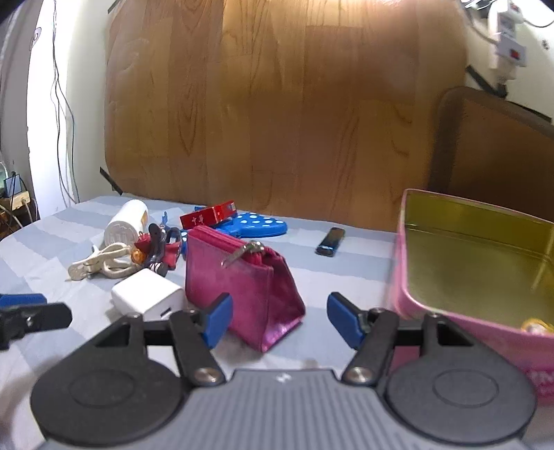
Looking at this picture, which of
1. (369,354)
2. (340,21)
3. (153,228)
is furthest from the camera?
(340,21)

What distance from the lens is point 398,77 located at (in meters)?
0.31

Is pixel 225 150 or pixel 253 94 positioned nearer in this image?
pixel 253 94

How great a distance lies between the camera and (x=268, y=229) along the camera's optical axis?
1.164 feet

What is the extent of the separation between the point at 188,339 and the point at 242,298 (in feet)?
0.31

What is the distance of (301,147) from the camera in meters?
0.40

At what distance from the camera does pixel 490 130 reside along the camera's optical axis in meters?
0.29

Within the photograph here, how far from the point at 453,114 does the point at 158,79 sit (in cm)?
53.3

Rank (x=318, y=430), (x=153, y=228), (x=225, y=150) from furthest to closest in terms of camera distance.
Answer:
(x=225, y=150) → (x=153, y=228) → (x=318, y=430)

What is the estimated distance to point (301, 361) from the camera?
164mm

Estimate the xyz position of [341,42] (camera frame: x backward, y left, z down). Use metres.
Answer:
(-0.303, -0.088, -0.299)

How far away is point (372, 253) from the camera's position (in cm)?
31.9

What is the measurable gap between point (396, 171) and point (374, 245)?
138 mm

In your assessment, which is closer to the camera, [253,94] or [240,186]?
[253,94]

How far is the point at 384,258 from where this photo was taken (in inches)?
12.04

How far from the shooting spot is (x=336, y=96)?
0.35 m

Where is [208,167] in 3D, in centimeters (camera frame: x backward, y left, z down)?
(-45.5, 14.0, -13.3)

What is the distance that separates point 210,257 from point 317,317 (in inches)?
3.88

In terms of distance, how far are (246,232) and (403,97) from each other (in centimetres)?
31.5

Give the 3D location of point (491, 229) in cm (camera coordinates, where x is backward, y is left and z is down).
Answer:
(-31.2, -33.1, -1.4)

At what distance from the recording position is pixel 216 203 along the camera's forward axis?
48.6 centimetres

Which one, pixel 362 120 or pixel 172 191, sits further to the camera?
pixel 172 191

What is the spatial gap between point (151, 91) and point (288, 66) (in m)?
0.29
